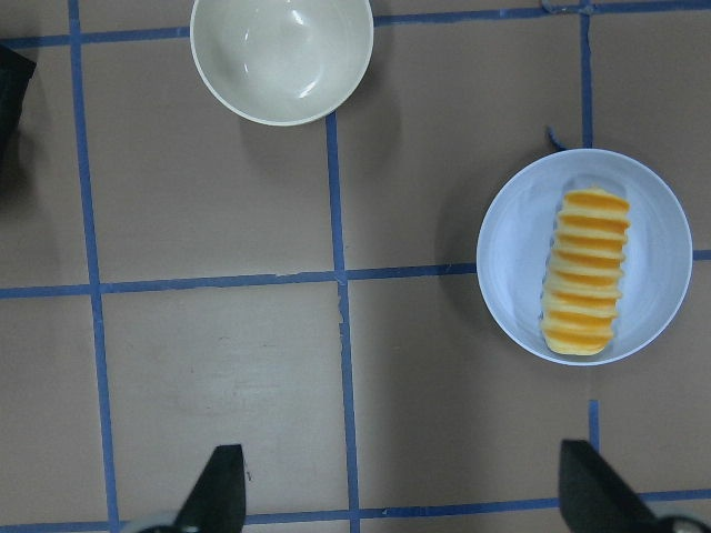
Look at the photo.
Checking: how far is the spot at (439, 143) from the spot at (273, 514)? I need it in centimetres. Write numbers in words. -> Forty centimetres
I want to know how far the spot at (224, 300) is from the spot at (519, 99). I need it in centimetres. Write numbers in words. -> Thirty-four centimetres
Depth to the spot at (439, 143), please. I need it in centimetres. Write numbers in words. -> Forty-nine centimetres
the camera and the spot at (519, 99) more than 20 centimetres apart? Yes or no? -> Yes
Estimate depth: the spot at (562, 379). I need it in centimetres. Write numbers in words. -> Fifty centimetres
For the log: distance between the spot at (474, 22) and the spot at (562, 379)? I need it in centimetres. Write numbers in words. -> Thirty-five centimetres
